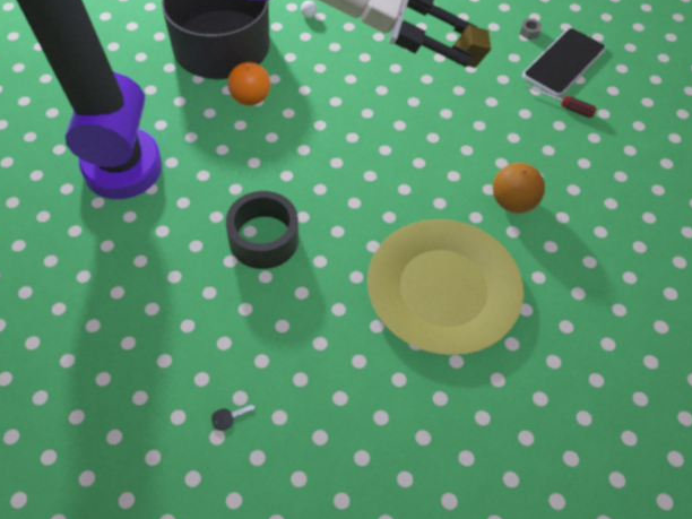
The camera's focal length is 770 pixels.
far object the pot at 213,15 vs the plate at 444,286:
pot
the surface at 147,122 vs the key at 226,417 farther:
surface at 147,122
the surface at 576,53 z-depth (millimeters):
1286
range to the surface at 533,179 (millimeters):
1073
